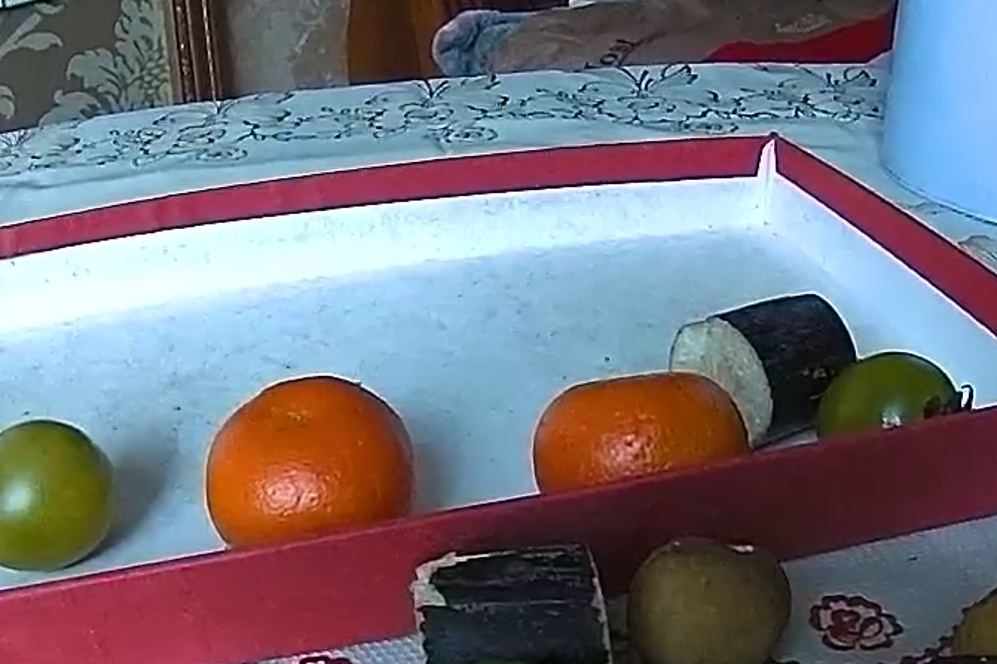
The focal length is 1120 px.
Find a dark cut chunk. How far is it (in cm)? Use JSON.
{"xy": [514, 603], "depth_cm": 17.6}
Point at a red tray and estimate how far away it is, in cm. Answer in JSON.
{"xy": [51, 636], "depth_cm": 19.0}
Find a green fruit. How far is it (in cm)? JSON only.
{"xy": [39, 495], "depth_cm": 22.0}
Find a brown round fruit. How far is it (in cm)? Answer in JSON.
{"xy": [708, 606], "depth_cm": 19.4}
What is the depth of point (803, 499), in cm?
22.1
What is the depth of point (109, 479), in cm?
23.2
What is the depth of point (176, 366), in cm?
31.6
